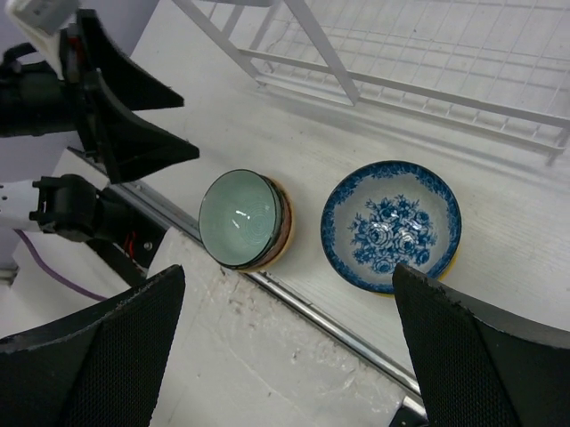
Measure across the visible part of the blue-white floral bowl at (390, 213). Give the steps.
Physical span ≈ 11.5 cm
Edge pixels: (324, 248), (456, 202)
Span in the image = √((456 − 324)² + (248 − 202)²) = 140 px
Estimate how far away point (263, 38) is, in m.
0.558
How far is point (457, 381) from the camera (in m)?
0.091
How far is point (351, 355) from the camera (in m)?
0.381
